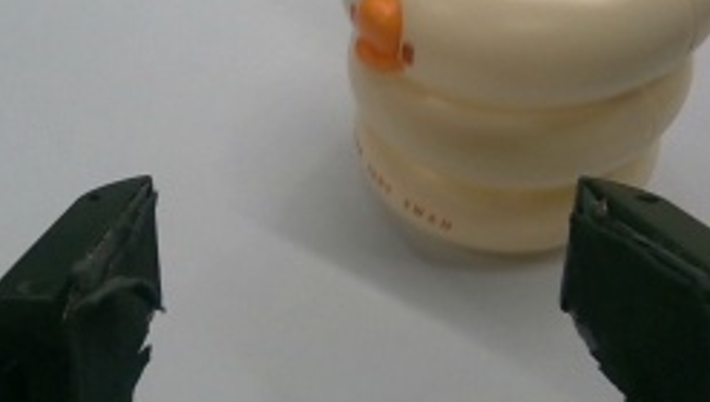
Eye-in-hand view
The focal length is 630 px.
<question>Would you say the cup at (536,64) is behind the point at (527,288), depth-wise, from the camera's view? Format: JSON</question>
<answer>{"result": false}</answer>
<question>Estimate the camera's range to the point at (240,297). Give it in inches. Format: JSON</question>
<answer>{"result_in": 8.4}</answer>
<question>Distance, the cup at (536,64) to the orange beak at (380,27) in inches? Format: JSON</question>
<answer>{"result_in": 1.5}</answer>
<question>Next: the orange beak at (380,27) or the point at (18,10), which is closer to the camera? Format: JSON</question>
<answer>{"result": "orange beak at (380,27)"}</answer>
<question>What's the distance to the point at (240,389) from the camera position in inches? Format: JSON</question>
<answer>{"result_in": 7.6}</answer>
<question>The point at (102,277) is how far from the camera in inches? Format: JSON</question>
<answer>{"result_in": 2.9}</answer>
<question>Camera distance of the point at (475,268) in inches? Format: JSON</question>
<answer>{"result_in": 8.4}</answer>
